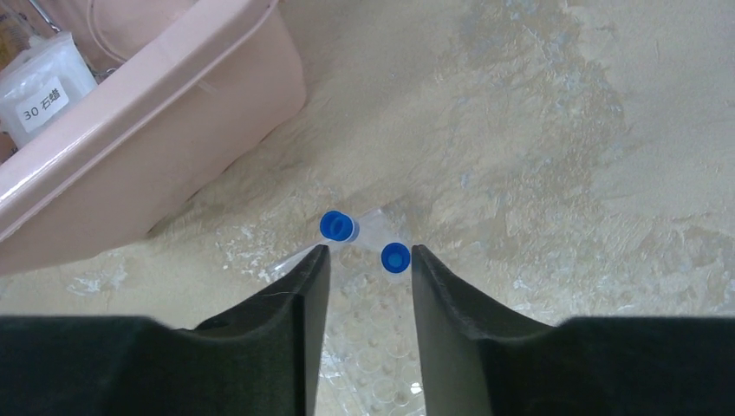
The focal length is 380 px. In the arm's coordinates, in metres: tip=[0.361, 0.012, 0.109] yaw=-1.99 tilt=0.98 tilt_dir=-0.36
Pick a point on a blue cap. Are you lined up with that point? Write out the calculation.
Blue cap: pixel (396, 255)
Where the gripper would land if lowered vertically: (386, 249)
Gap right in the image ~ 0.009 m
Gap up in the image ~ -0.001 m
Image right, in the arm's axes = (cos(yaw), sin(yaw)) = (cos(-1.99), sin(-1.99)) = (-0.407, -0.913)
Image up, in the arm's axes = (-sin(yaw), cos(yaw)) = (0.913, -0.407)
Move = gap right * image right + gap up * image up = 0.009 * (-0.407, -0.913) + (-0.001) * (0.913, -0.407) = (-0.005, -0.008) m
New position = tip + move = (0.361, 0.012) + (-0.005, -0.008) = (0.356, 0.004) m
Distance to move = sqrt((-0.005)**2 + (-0.008)**2) = 0.009 m
Lined up (within 0.02 m)? 0.009 < 0.02, so yes
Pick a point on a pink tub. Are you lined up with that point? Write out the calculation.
Pink tub: pixel (207, 88)
Where the gripper would land if lowered vertically: (386, 249)
Gap right in the image ~ -0.051 m
Gap up in the image ~ 0.055 m
Image right, in the arm's axes = (cos(yaw), sin(yaw)) = (cos(-1.99), sin(-1.99)) = (-0.407, -0.913)
Image up, in the arm's axes = (-sin(yaw), cos(yaw)) = (0.913, -0.407)
Move = gap right * image right + gap up * image up = -0.051 * (-0.407, -0.913) + 0.055 * (0.913, -0.407) = (0.071, 0.024) m
New position = tip + move = (0.361, 0.012) + (0.071, 0.024) = (0.432, 0.036) m
Distance to move = sqrt(0.071**2 + 0.024**2) = 0.075 m
Lined up (within 0.02 m)? 0.075 >= 0.02, so no
